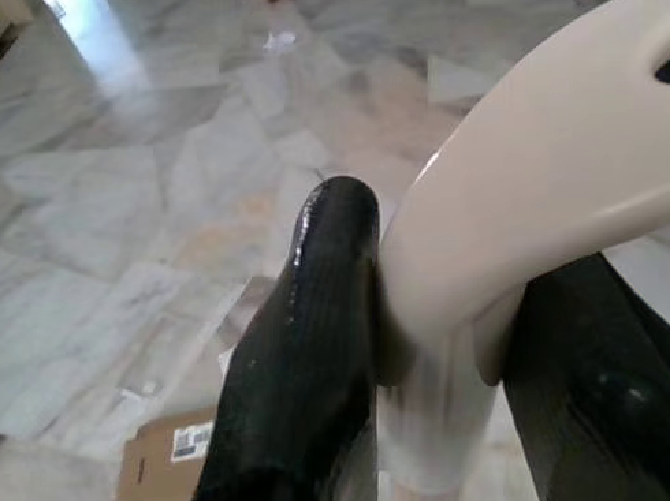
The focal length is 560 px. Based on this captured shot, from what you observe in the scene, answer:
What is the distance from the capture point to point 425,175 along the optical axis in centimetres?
6.8

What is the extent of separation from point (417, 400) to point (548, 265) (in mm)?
31

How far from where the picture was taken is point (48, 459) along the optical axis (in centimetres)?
98.1

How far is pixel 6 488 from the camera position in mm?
966

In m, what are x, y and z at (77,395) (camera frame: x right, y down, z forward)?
(-0.470, 0.264, 1.055)

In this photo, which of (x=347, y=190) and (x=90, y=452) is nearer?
(x=347, y=190)

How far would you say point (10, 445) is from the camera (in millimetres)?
1020

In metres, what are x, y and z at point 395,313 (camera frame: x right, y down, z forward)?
(0.008, 0.008, 0.069)

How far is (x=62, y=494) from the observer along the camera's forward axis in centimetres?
93.1

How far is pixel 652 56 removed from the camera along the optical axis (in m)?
0.07

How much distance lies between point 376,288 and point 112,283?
1.26 metres

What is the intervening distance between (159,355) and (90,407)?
0.462ft

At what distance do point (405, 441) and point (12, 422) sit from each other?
1162 mm

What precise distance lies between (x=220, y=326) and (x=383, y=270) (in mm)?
1032

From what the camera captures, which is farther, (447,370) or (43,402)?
(43,402)

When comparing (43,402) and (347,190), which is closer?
(347,190)

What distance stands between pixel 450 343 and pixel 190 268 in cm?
117.9

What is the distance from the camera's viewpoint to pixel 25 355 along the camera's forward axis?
115.9 centimetres

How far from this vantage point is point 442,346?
0.226ft

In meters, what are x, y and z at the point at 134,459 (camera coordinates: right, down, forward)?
(-0.311, 0.326, 0.899)

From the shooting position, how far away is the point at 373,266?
0.07 meters
